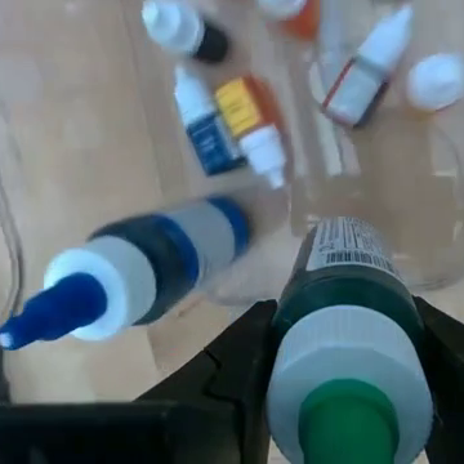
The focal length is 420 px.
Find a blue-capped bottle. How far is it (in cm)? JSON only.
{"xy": [117, 279], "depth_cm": 11.6}
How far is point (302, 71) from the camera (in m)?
0.180
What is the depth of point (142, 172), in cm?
20.6
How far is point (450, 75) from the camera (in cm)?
16.8
